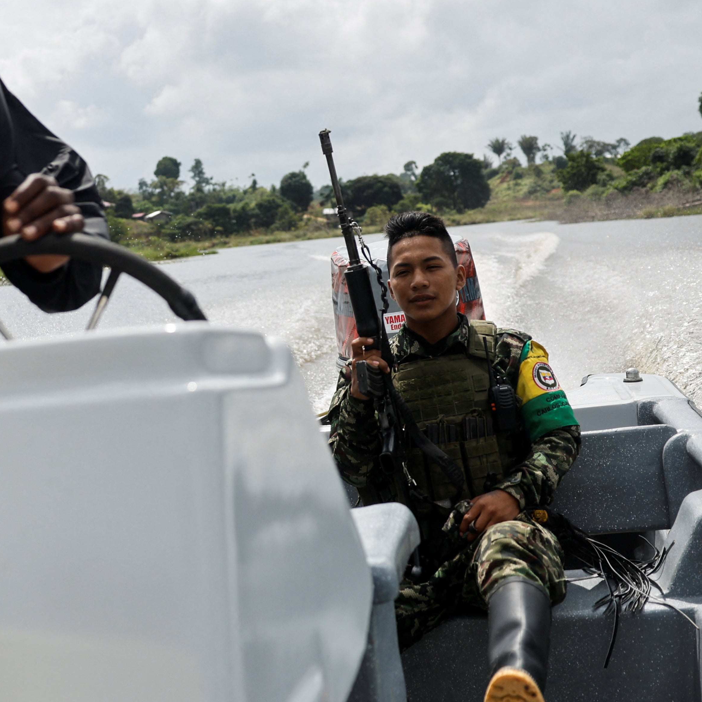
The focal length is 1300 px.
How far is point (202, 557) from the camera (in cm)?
115.2
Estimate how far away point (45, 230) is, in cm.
169.2
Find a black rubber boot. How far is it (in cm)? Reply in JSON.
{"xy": [517, 663], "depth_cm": 232.4}
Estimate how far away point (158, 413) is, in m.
1.178
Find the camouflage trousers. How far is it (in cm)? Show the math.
Pixel: (478, 574)
Edge pixels: (396, 610), (555, 540)
Size in the image = sqrt((555 - 396)^2 + (610 - 540)^2) = 174 px
Real size: about 37.4 cm
Depth = focal length * real size / size in the image = 1300 * 37.4 / 174 = 279.4 cm
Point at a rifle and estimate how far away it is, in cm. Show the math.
Pixel: (364, 309)
Edge pixels: (325, 128), (394, 464)
Size in the image = sqrt((394 - 325)^2 + (464 - 128)^2) = 343 px
Real size: about 82.7 cm
Depth = focal length * real size / size in the image = 1300 * 82.7 / 343 = 313.4 cm
